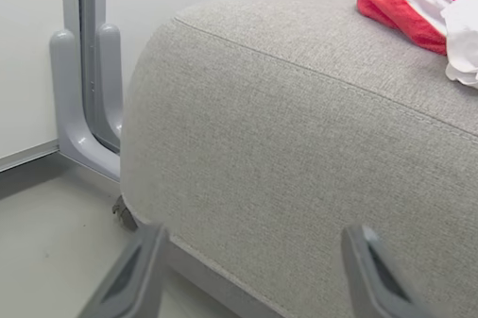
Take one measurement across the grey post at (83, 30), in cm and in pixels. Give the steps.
Real size: about 8.7 cm
Edges: (60, 32), (117, 28)
Apparent size = sqrt((117 - 60)^2 + (32 - 28)^2) = 57 px
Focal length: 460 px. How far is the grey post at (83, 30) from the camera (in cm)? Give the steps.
Distance = focal length * real size / apparent size = 460 * 8.7 / 57 = 70.2 cm
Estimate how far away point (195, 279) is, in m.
0.53
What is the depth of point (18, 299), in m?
0.54
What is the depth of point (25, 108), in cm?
63.3
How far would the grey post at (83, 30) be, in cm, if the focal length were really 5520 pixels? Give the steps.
Distance = focal length * real size / apparent size = 5520 * 8.7 / 57 = 842.5 cm
